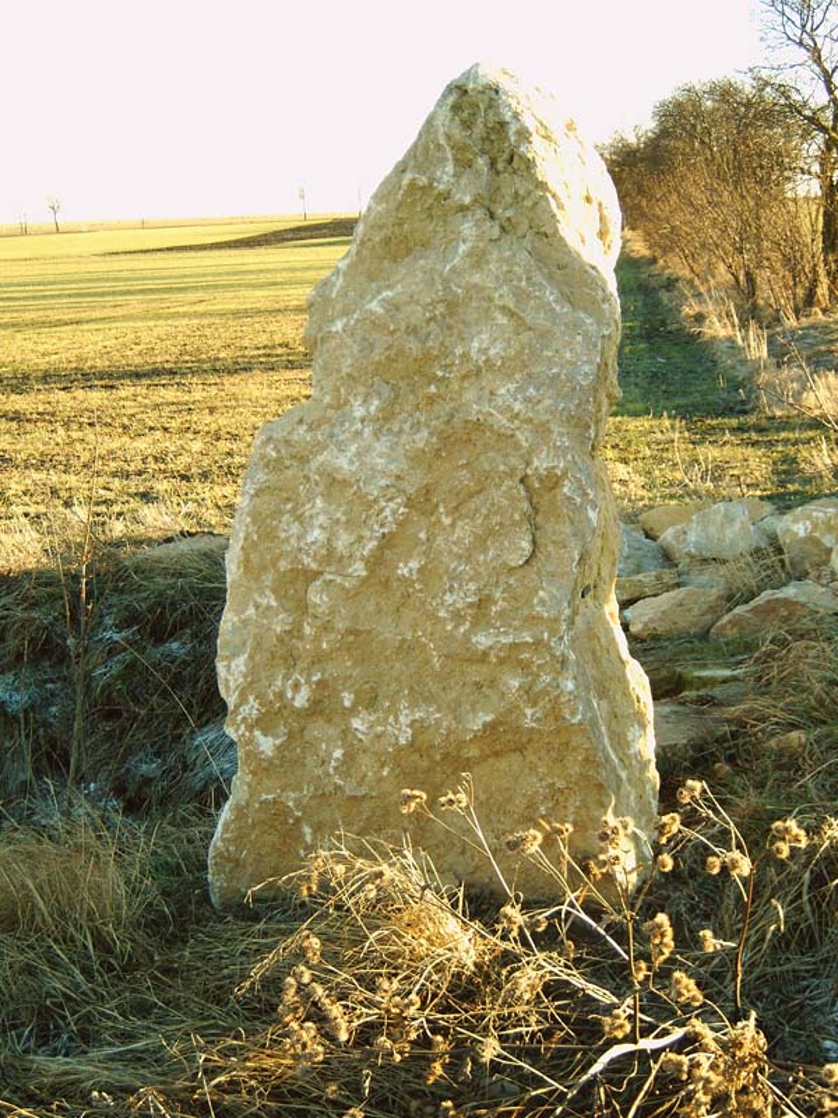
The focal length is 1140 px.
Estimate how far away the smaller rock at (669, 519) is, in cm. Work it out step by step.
Edge pixels: (649, 538), (708, 502)
True size ≈ 39.1 cm
Size in pixels = √((708 − 649)² + (538 − 502)²) = 69 px
Depth = focal length × true size ÷ size in pixels = 1140 × 39.1 ÷ 69 = 646.0 cm
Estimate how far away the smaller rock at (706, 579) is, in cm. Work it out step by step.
Edge pixels: (678, 571), (728, 578)
True size ≈ 23.7 cm
Size in pixels = √((728 − 678)² + (578 − 571)²) = 50 px
Depth = focal length × true size ÷ size in pixels = 1140 × 23.7 ÷ 50 = 540.4 cm
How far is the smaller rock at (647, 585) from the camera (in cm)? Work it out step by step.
Edge pixels: (616, 593), (679, 581)
True size ≈ 30.7 cm
Size in pixels = √((679 − 616)² + (593 − 581)²) = 64 px
Depth = focal length × true size ÷ size in pixels = 1140 × 30.7 ÷ 64 = 546.8 cm
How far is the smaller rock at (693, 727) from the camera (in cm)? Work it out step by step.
Edge pixels: (654, 726), (725, 726)
True size ≈ 22.8 cm
Size in pixels = 725 − 654 = 71 px
Depth = focal length × true size ÷ size in pixels = 1140 × 22.8 ÷ 71 = 366.1 cm
